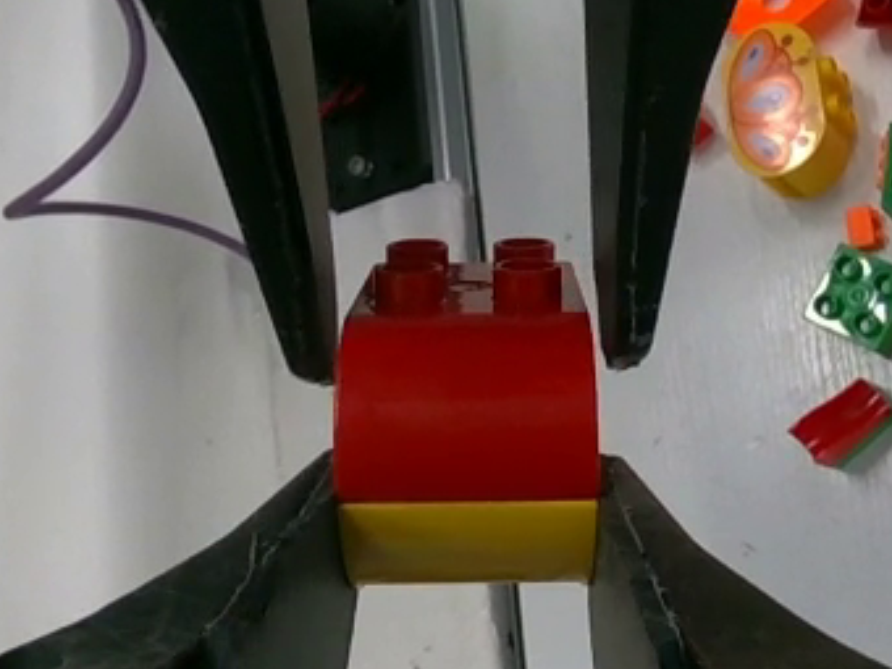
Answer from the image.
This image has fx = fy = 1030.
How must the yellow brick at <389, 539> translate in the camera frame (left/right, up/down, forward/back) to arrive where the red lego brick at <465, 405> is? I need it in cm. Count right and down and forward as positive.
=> [+1.0, -1.7, -0.2]
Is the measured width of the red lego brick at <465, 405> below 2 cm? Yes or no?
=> No
